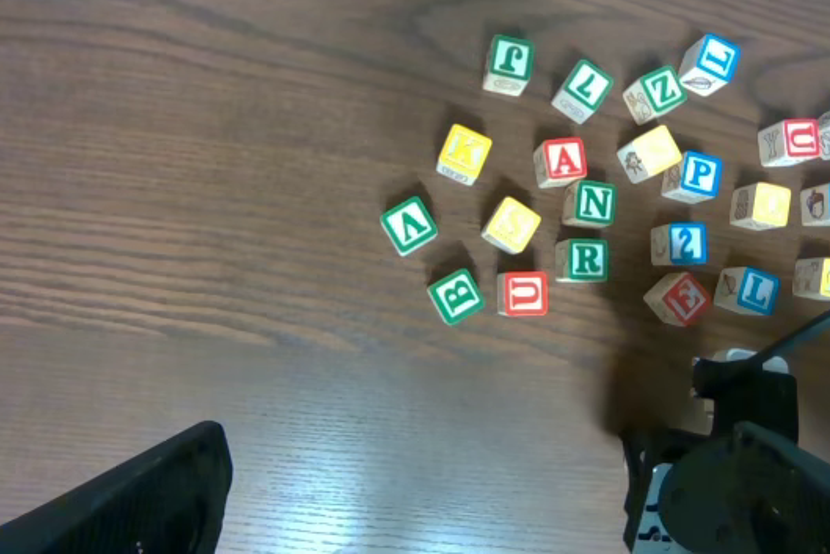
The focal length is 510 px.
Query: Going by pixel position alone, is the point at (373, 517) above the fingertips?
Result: No.
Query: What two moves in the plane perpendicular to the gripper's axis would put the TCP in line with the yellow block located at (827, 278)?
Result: Aligning the claw with the yellow block located at (827, 278) in gripper coordinates takes 27.8 cm right and 10.6 cm down.
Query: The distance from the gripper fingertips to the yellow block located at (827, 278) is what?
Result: About 41.1 cm from the yellow block located at (827, 278).
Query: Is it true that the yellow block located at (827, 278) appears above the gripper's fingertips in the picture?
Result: Yes.
